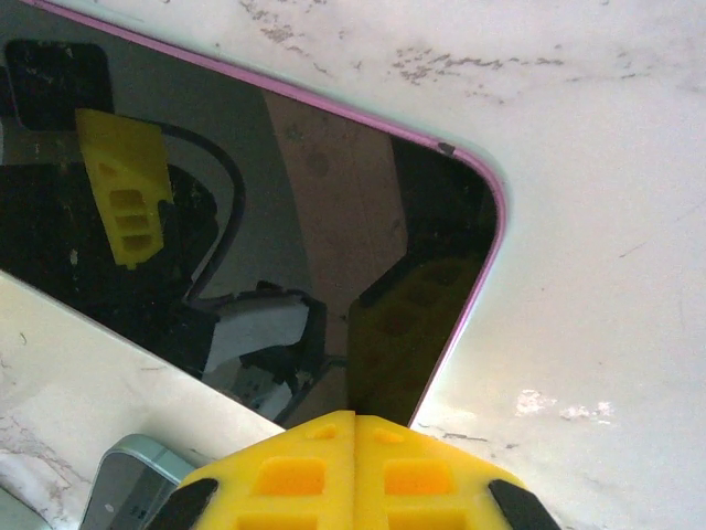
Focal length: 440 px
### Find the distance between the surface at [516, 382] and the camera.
Maybe 8.6 centimeters.

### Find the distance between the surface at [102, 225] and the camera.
Maybe 11.0 centimeters.

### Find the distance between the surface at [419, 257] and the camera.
Maybe 8.5 centimeters.

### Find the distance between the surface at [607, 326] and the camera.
Maybe 7.8 centimeters.

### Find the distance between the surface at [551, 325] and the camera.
Maybe 8.1 centimeters.

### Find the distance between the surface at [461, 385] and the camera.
Maybe 8.9 centimeters.

